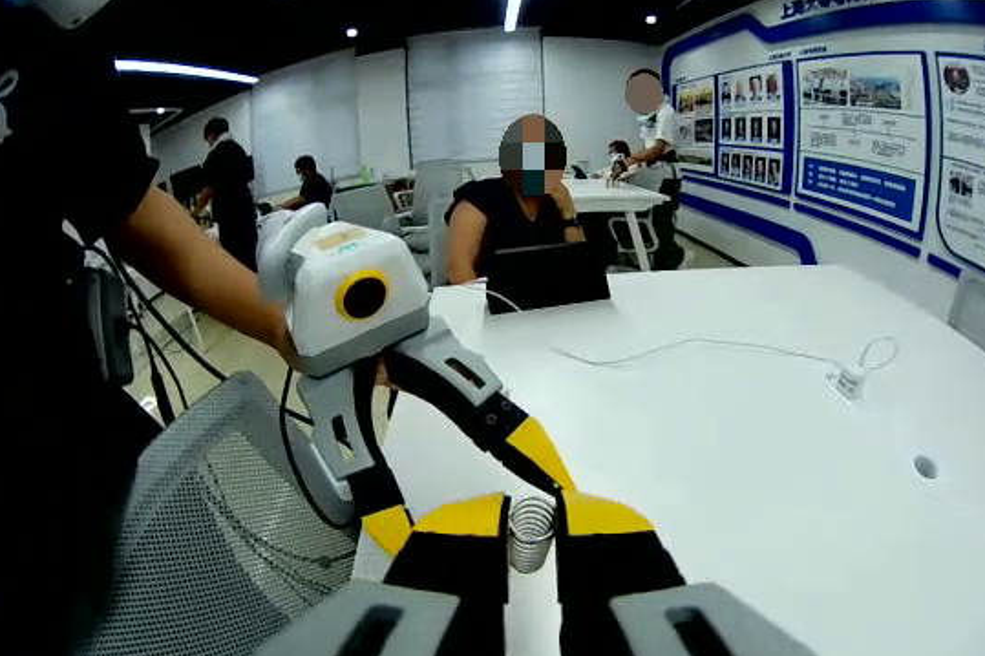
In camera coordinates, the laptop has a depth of 66.5 centimetres.
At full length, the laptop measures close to 21.9 centimetres.
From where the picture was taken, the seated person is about 109.7 centimetres away.
